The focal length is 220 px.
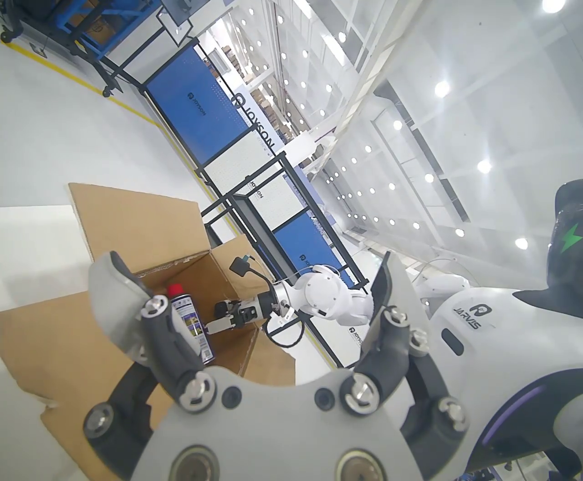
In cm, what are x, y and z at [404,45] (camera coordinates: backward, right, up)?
(-389.5, 241.4, 381.6)

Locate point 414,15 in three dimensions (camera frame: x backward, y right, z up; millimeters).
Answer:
(-3450, 2393, 4033)

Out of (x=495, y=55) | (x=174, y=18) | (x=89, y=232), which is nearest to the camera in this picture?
(x=89, y=232)

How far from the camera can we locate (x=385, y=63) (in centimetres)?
428.6

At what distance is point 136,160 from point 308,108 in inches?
219.18

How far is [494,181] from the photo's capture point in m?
3.984

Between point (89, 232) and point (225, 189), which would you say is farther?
point (225, 189)

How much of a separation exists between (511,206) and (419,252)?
276.3 cm

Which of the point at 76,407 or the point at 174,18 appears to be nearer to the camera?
the point at 76,407

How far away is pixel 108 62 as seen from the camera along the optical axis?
2.392 metres

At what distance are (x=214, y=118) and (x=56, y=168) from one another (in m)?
2.335

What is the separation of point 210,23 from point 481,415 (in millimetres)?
4508

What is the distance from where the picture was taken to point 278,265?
3.811ft

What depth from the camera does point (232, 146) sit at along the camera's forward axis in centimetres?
309.0

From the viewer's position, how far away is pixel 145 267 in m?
0.291

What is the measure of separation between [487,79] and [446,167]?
1779 mm

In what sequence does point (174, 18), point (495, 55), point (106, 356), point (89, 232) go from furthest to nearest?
1. point (495, 55)
2. point (174, 18)
3. point (106, 356)
4. point (89, 232)

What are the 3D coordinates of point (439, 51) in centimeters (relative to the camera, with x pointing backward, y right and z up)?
(-350.4, 283.6, 339.8)

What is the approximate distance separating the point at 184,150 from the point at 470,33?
4844 millimetres

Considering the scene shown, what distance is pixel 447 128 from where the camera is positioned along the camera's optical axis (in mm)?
4182

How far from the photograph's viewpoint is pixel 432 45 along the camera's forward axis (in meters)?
3.527

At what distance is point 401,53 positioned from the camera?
4013mm

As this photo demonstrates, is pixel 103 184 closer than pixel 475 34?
Yes
